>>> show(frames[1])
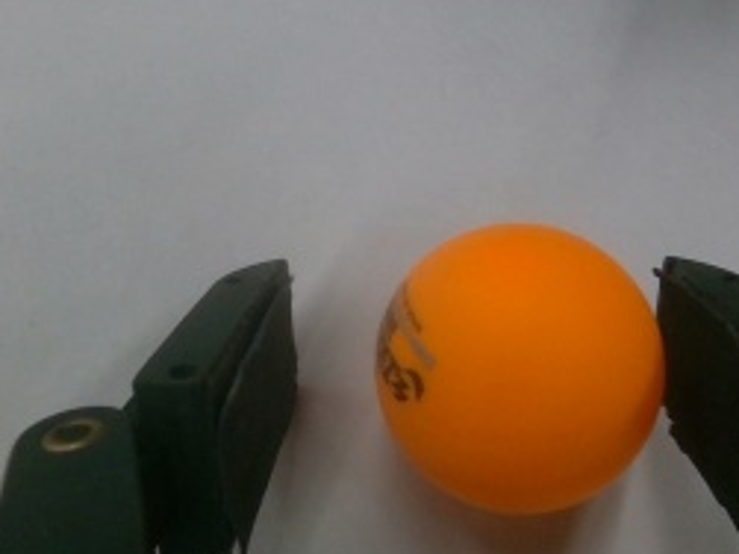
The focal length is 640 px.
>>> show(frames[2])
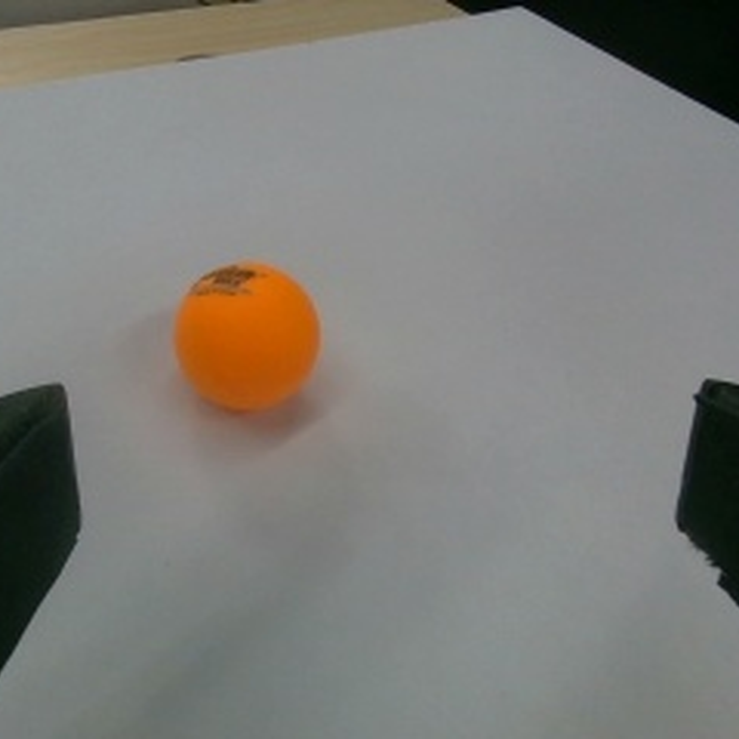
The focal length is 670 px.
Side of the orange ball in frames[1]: right.
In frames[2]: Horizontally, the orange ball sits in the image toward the left.
